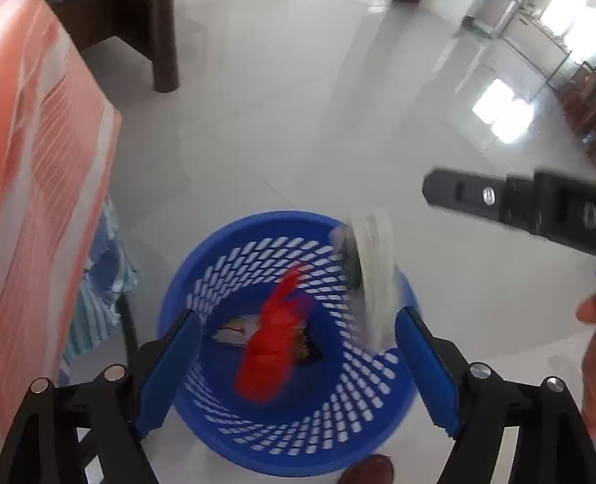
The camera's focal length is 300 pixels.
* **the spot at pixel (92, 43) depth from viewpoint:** 56.4 centimetres
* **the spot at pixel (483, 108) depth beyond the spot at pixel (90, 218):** 99.4 centimetres
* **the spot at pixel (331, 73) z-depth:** 91.5 centimetres
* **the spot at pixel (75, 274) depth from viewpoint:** 19.3 centimetres
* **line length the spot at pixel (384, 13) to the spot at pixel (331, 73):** 133.8 centimetres
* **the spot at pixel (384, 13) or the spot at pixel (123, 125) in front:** The spot at pixel (123, 125)
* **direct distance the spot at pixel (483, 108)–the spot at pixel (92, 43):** 173.5 centimetres
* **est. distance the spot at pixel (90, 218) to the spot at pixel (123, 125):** 52.8 centimetres
